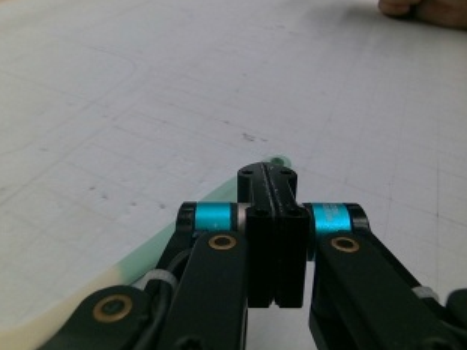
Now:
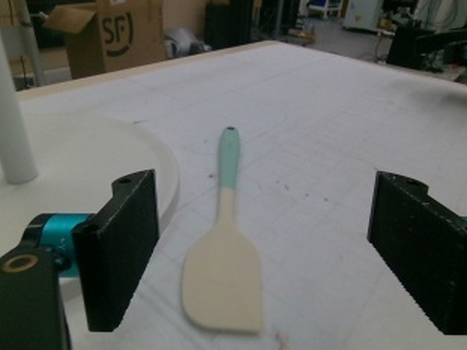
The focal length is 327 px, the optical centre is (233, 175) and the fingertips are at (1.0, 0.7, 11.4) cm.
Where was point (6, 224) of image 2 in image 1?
out of view
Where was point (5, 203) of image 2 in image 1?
out of view
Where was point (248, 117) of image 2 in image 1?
[76, 79]
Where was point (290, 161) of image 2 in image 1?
[122, 145]
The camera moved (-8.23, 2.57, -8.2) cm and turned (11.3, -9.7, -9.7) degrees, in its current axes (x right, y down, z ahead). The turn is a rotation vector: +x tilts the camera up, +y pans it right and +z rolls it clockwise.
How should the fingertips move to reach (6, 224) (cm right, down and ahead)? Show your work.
Match in image 1: out of view, so can't triangulate
Depth: about 18.2 cm
Right of the camera = (x - centre x) * depth / focal length = (6 - 233) * 18.2 / 327 = -12.6 cm
Down from the camera = (y - centre y) * depth / focal length = (224 - 175) * 18.2 / 327 = 2.7 cm
From the fingertips = (right, down, depth) - fingertips = (-12.6, 2.7, 18.2) - (1.0, 0.7, 11.4) = (-13.6, 2.0, 6.8) cm
Is that point where the fingertips would close? no
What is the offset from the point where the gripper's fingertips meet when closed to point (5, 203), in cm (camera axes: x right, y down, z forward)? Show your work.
Match in image 1: out of view, so can't triangulate
Depth: about 19.6 cm
Right of the camera = (x - centre x) * depth / focal length = (5 - 233) * 19.6 / 327 = -13.7 cm
Down from the camera = (y - centre y) * depth / focal length = (203 - 175) * 19.6 / 327 = 1.7 cm
From the fingertips = (right, down, depth) - fingertips = (-13.7, 1.7, 19.6) - (1.0, 0.7, 11.4) = (-14.7, 1.0, 8.2) cm
Is that point where the fingertips would close? no
